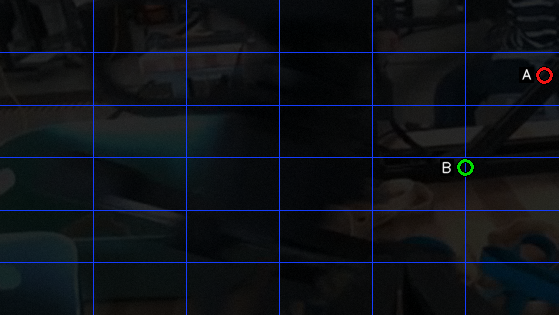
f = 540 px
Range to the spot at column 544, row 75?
591 mm
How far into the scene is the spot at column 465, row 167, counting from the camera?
632 mm
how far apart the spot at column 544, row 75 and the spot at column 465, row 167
141 mm
